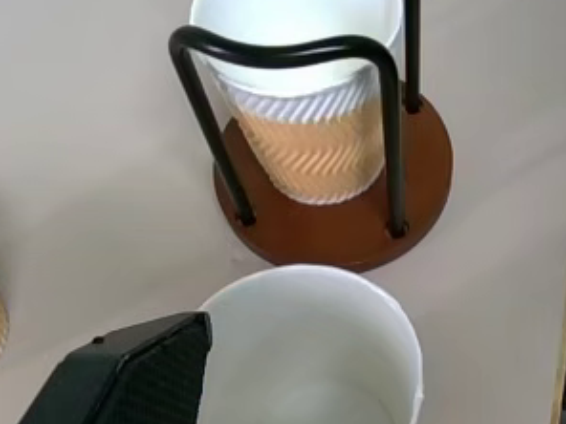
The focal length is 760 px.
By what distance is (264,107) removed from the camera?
0.257 meters

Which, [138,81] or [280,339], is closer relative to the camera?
[280,339]

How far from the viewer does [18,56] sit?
408 mm

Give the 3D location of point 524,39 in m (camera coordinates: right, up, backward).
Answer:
(0.118, 0.085, -0.362)

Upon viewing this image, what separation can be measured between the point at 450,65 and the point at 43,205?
0.661 ft

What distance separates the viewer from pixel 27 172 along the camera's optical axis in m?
0.371

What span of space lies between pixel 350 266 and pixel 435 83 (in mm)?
105

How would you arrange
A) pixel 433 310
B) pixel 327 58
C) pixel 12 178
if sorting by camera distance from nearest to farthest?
pixel 327 58 → pixel 433 310 → pixel 12 178

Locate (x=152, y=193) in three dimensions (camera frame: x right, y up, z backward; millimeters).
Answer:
(-58, 7, -355)

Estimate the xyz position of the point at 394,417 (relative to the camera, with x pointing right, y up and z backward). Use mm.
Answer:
(43, -79, -281)

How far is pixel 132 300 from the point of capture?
0.331 meters

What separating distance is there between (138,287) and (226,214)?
4.9cm

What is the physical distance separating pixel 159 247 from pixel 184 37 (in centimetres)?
13.2

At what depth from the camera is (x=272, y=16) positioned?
0.902ft

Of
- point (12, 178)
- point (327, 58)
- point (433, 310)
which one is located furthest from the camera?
point (12, 178)

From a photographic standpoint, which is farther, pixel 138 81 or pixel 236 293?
pixel 138 81

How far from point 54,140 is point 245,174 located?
10.0 centimetres

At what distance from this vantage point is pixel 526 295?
0.989 ft

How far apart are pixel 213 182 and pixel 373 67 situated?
4.92 inches

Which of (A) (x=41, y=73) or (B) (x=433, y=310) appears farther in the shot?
(A) (x=41, y=73)

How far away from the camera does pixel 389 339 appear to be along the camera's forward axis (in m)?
0.232

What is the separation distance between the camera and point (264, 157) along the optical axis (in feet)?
0.982

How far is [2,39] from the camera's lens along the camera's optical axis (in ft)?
1.362
